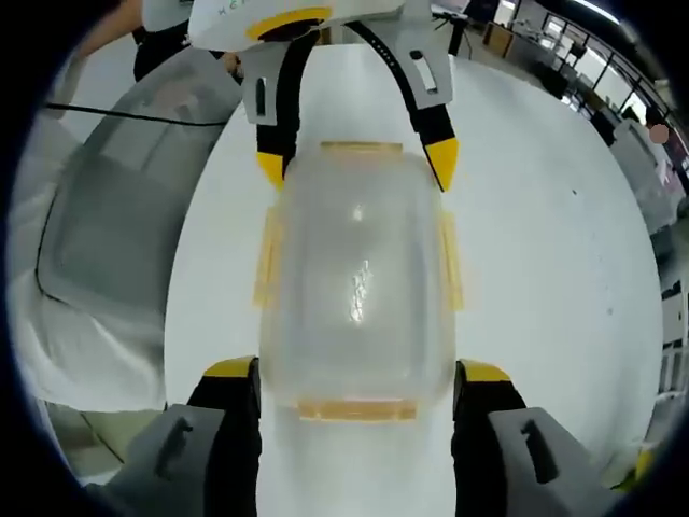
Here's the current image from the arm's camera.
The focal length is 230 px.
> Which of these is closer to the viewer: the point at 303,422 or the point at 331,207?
point at 331,207
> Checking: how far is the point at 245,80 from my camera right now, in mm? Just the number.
94
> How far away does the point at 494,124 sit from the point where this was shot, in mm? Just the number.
278
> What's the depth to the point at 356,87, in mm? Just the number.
299
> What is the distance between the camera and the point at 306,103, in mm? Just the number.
283
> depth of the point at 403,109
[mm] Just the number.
276
